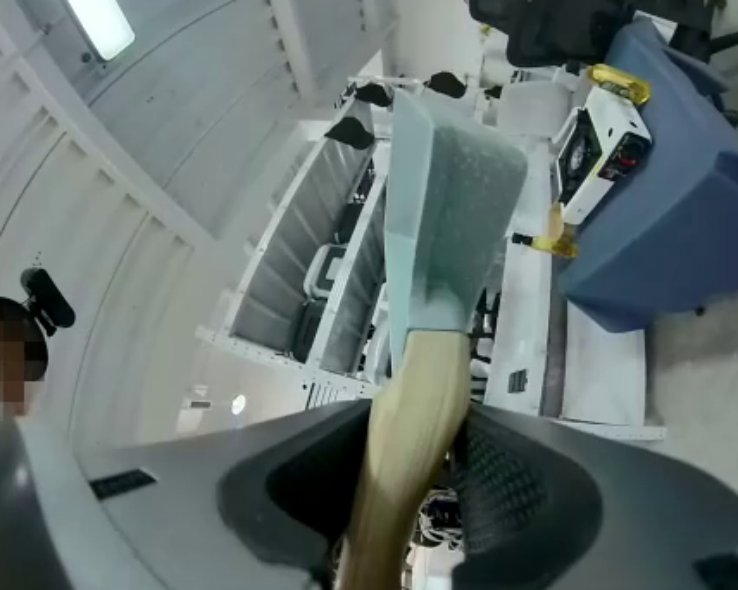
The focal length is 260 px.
What's the camera's distance to the handle at (388, 513)? -> 0.07 meters
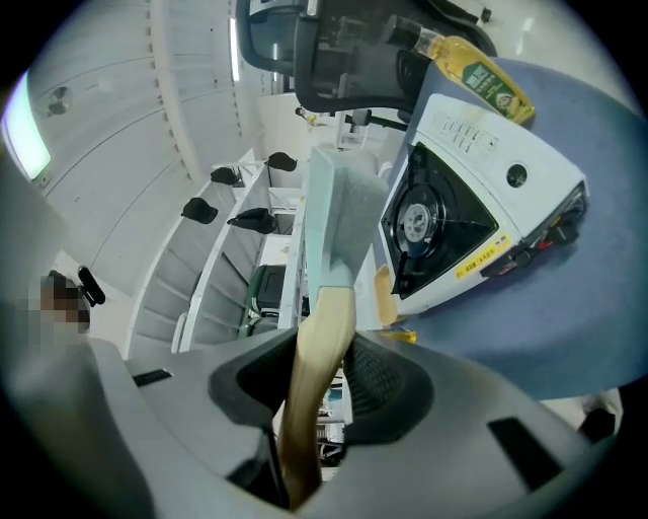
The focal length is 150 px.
What's the camera's distance to the point at (340, 236)? -> 0.09 meters
